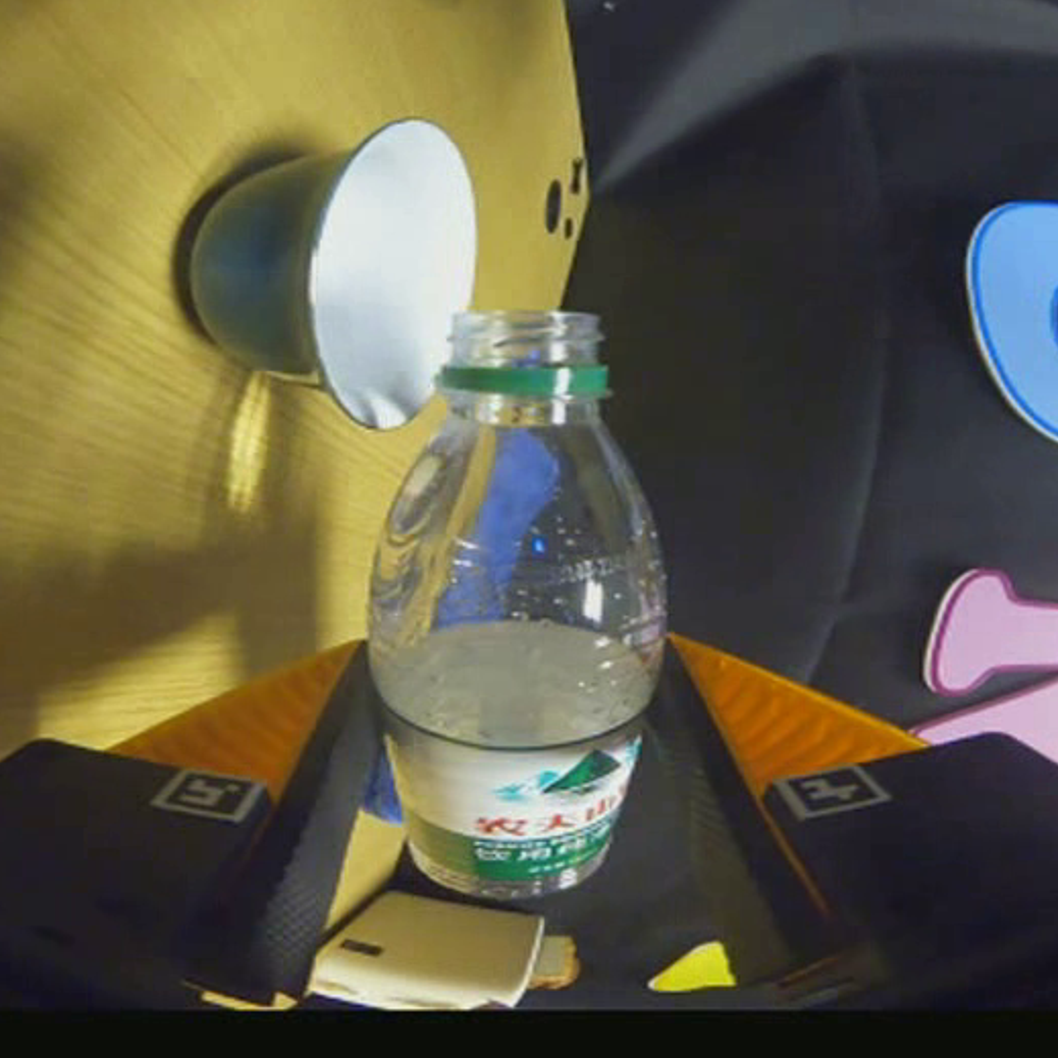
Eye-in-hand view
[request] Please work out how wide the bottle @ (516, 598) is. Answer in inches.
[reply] 2.2 inches
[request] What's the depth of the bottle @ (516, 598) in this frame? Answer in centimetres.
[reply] 11.3 centimetres
